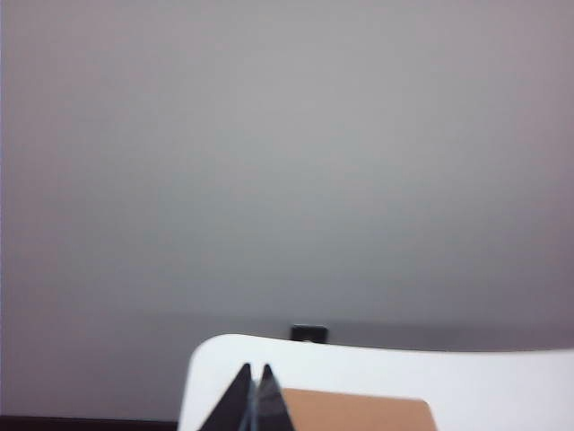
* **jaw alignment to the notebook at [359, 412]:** Right 7.7 centimetres; down 31.8 centimetres
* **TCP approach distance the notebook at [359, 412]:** 21.9 centimetres
